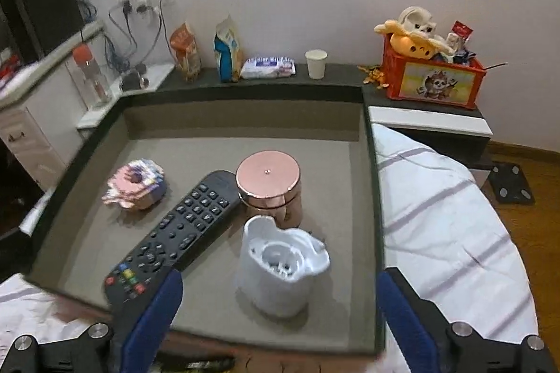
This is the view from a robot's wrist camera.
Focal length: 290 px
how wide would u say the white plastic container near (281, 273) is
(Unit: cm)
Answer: 4.9 cm
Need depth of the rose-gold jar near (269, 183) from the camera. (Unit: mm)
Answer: 198 mm
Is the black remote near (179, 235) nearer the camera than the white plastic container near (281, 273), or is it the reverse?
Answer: the white plastic container
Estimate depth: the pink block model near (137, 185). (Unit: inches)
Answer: 9.7 in
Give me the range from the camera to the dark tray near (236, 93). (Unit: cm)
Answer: 28.6 cm
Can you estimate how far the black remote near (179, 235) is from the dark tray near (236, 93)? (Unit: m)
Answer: 0.155 m
